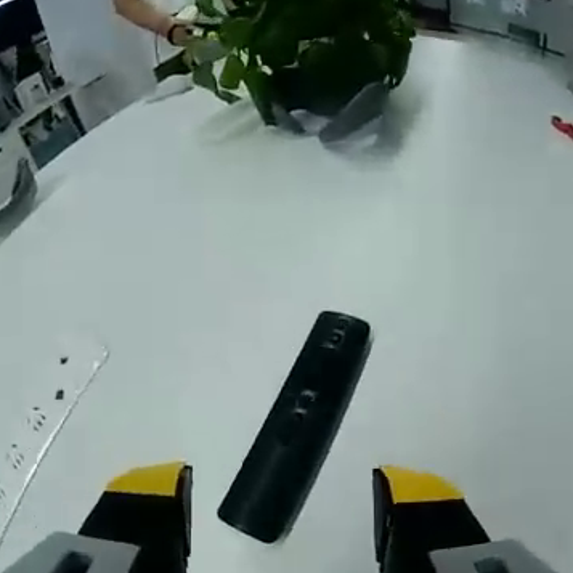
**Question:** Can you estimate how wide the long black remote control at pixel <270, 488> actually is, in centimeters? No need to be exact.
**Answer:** 4 centimeters

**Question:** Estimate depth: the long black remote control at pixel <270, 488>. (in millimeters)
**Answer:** 168 millimeters

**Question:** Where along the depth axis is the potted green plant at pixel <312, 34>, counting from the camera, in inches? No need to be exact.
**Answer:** 13 inches

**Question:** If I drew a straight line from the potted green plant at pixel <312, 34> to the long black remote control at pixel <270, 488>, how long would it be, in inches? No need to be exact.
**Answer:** 19 inches

